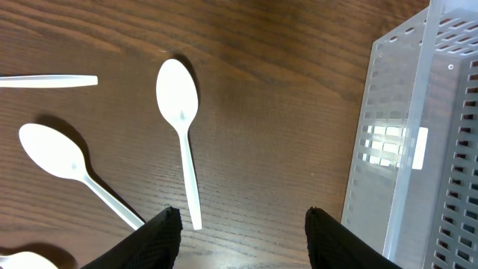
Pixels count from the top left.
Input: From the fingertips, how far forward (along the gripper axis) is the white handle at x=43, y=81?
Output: ~15.3 cm
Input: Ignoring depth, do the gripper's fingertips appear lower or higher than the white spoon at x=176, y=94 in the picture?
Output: Lower
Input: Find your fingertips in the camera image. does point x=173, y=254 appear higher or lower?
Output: Lower
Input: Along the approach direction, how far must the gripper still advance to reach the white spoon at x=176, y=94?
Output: ~15.2 cm
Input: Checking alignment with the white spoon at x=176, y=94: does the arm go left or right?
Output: Left
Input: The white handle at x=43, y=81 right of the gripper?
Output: No
